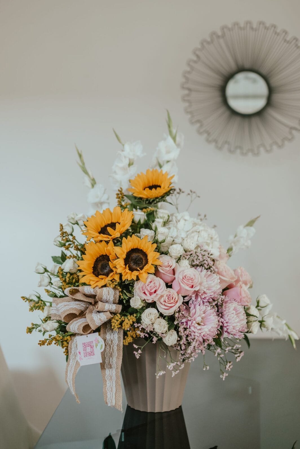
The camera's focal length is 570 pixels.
What would you say the width of the beige vase @ x=147, y=380 is, in cm?
=> 16.6
Guess the length of the sunflower @ x=108, y=224. Measure in cm.
=> 11.3
What would you say the width of the gift tag is, in cm?
=> 5.0
Please estimate the real-world length of the ribbon tail @ x=112, y=364, taking its longest visible dimension. Measure in cm.
=> 16.9
